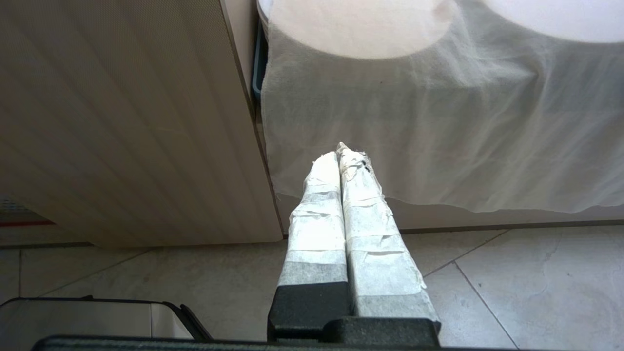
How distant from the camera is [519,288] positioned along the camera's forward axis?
653 millimetres

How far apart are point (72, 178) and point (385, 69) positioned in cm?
45.3

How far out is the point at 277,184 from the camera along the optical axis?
0.49 meters

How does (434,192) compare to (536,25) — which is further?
(434,192)

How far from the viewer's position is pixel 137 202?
1.679 ft

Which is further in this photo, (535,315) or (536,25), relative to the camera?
(535,315)

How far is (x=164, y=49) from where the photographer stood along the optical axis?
0.894ft

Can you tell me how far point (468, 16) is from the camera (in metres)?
0.38

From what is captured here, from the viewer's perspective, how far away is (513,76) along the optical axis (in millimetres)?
356

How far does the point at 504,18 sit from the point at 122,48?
0.41 meters

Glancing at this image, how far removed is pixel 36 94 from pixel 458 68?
0.45 meters

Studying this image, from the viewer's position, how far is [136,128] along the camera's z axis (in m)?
0.36

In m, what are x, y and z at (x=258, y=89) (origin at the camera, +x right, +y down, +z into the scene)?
(-0.064, -0.099, 0.355)

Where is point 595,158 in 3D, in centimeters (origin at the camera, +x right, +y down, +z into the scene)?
(40.3, -2.6, 44.4)

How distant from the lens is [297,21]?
0.36 meters

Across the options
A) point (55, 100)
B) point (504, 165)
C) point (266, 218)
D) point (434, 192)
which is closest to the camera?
point (55, 100)

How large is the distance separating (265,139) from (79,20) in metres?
0.21

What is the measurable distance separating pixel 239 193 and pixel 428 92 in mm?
311

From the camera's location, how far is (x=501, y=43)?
36.4cm

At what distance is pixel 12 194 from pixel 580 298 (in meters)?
1.05

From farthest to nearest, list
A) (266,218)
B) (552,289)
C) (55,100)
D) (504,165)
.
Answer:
1. (552,289)
2. (266,218)
3. (504,165)
4. (55,100)

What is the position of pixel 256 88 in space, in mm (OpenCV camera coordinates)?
(-66, -99, 354)

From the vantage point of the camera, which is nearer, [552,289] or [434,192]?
[434,192]
